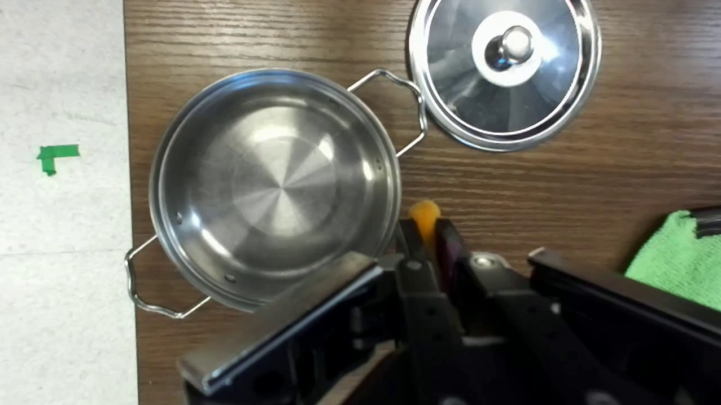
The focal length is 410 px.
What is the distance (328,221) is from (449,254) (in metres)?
0.068

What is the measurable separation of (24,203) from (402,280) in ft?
3.211

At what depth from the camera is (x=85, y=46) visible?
81.6 cm

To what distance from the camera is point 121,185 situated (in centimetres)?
85.4

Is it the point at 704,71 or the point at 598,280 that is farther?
the point at 704,71

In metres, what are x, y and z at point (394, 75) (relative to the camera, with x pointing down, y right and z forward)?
(-0.060, 0.016, 0.196)

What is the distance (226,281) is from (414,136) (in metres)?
0.108

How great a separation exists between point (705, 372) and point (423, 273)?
6.8 cm

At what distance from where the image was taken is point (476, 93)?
198mm

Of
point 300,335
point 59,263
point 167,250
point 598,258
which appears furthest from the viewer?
point 59,263

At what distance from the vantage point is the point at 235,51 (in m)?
0.187

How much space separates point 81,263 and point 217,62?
87.0 cm

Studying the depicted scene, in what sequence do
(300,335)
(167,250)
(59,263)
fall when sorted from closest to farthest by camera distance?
(300,335) < (167,250) < (59,263)

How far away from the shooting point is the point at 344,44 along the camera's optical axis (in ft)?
0.633

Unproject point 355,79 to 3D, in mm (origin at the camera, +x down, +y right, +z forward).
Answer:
(-58, -2, 195)

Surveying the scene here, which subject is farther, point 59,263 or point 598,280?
point 59,263

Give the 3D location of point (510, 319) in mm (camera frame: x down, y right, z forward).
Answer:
(27, 35, 97)

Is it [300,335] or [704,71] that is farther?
[704,71]

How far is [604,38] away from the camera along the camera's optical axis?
20.7 cm

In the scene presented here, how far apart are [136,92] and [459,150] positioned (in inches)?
5.97

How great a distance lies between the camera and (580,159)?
0.211 meters

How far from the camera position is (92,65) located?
0.822 m

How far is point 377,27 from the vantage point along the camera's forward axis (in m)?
0.194
